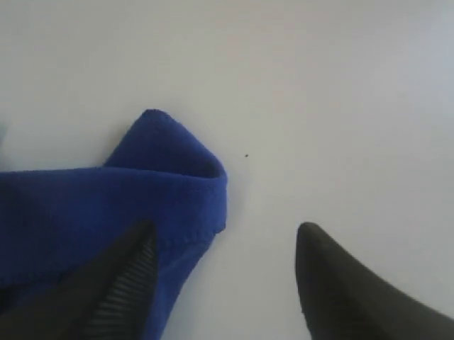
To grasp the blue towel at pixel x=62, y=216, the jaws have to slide left.
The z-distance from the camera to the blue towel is 17.4 cm.
